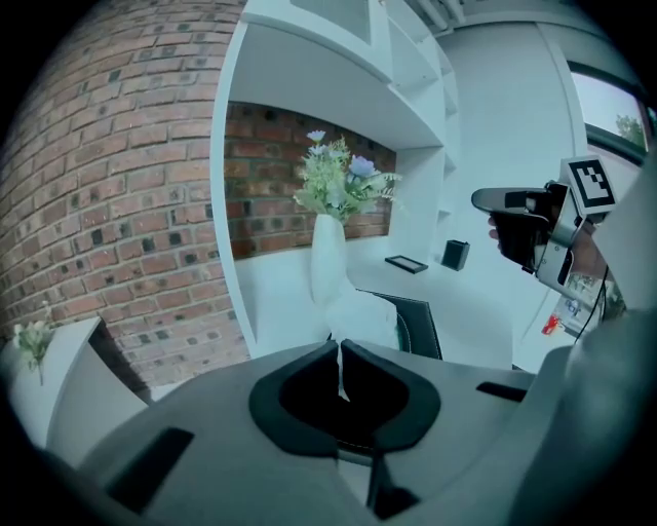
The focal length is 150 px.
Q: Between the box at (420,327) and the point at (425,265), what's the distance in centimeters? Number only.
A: 49
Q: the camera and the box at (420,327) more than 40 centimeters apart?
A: Nope
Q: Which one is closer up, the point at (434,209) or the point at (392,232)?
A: point at (434,209)
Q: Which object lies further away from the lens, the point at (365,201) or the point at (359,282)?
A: point at (359,282)
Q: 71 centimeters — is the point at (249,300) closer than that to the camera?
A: Yep
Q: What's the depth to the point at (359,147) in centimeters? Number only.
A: 57
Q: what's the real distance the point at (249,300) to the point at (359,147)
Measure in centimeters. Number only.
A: 70
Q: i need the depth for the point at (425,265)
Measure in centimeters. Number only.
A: 57
